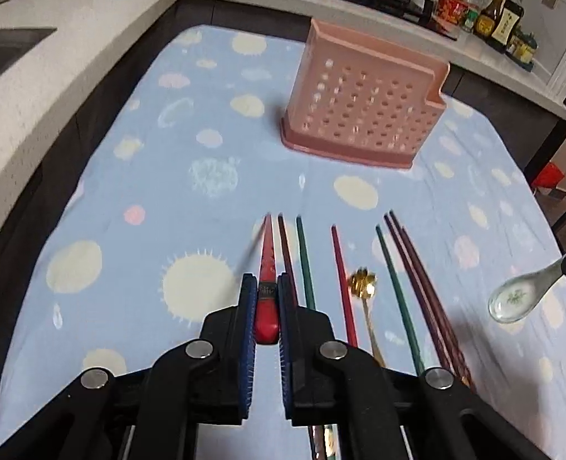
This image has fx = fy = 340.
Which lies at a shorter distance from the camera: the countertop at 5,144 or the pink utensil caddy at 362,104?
the countertop
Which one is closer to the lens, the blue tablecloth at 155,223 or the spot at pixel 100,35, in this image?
the blue tablecloth at 155,223
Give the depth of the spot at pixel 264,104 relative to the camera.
about 43.6 cm
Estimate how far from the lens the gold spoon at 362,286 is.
about 29.6 cm
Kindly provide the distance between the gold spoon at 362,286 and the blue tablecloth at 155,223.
about 19.0 cm
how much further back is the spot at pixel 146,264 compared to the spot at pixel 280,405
about 3.6 cm
